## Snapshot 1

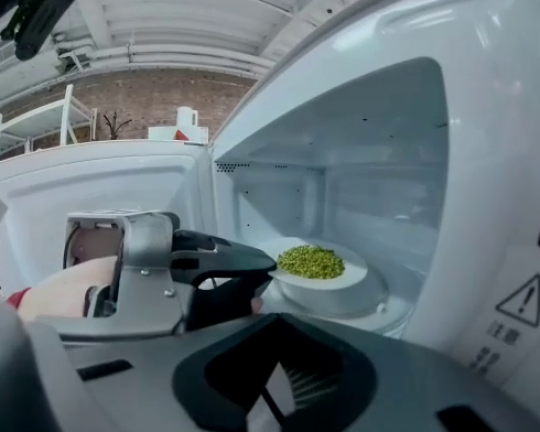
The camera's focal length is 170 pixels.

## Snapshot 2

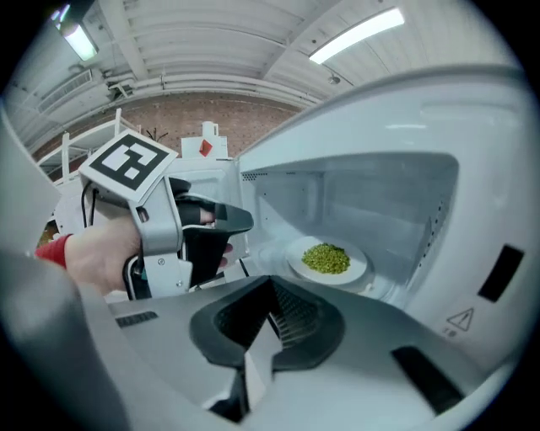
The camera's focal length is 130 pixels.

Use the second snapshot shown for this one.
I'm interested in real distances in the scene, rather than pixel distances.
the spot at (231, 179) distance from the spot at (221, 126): 199.8 cm.
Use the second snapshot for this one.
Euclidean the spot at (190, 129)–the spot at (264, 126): 117.7 cm.
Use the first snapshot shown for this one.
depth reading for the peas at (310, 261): 19.8 cm.
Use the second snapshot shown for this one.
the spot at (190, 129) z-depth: 148.1 cm.
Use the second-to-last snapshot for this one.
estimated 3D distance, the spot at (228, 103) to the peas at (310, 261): 224.4 cm.
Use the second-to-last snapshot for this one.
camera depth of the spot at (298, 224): 36.9 cm.
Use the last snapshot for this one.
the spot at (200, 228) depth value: 10.9 cm.
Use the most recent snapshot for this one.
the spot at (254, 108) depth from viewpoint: 176.7 cm.
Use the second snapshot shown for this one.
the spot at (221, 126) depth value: 164.4 cm.
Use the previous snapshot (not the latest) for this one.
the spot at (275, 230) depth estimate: 34.1 cm.
